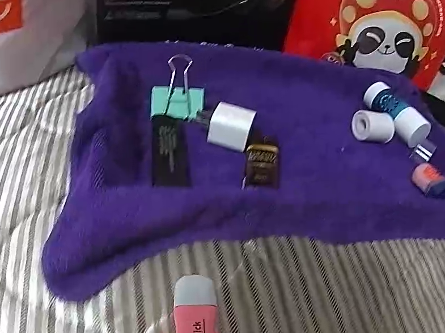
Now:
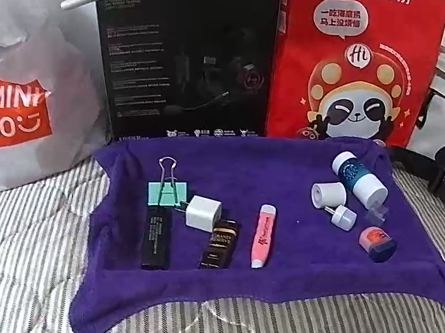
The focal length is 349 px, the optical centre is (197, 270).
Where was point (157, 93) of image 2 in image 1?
out of view
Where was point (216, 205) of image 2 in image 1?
[250, 115]
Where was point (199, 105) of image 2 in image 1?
[210, 11]
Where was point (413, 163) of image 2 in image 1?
[437, 109]
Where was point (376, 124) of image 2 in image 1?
[403, 62]
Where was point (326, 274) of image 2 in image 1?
[407, 208]
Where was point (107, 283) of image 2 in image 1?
[109, 207]
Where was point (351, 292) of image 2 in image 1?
[419, 236]
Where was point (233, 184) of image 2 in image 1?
[256, 102]
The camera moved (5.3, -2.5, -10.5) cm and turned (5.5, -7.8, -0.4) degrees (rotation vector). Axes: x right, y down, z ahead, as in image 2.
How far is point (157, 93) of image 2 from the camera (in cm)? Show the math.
Match in image 1: out of view, so can't triangulate
Depth: about 39.3 cm
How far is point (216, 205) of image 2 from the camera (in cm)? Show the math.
Match in image 1: (250, 115)
Lens distortion: too large to triangulate
Depth: about 34.0 cm
